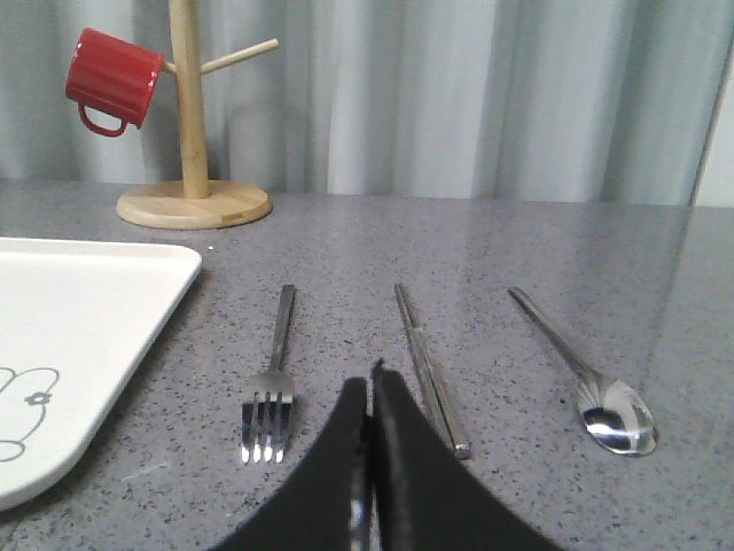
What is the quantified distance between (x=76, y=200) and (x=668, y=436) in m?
0.567

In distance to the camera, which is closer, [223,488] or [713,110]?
[223,488]

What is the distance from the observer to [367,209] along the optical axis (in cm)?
62.5

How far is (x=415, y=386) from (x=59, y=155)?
554 mm

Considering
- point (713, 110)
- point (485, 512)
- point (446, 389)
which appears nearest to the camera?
point (485, 512)

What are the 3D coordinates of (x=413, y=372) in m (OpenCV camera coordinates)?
(0.028, 0.062, 0.318)

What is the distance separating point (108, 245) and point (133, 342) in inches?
5.48

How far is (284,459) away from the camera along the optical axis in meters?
0.249

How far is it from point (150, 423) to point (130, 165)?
471 mm

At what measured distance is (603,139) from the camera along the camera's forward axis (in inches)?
26.41

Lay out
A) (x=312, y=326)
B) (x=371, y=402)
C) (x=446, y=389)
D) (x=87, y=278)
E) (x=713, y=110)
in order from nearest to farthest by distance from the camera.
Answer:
1. (x=371, y=402)
2. (x=446, y=389)
3. (x=312, y=326)
4. (x=87, y=278)
5. (x=713, y=110)

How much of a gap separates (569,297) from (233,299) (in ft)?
0.812

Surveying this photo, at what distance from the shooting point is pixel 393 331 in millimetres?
363

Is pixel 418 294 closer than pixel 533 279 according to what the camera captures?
Yes

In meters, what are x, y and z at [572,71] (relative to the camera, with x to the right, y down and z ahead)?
(0.234, -0.213, 0.637)

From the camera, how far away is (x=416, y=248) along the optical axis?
1.681 feet

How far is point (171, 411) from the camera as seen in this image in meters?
0.275

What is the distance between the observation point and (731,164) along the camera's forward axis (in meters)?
0.682

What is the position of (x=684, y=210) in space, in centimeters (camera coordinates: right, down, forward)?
(38.4, -6.2, 68.3)

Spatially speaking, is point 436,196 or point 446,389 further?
point 436,196

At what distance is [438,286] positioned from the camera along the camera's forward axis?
434mm

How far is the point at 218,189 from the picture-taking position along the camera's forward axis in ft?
2.025

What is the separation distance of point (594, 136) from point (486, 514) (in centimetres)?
67.5
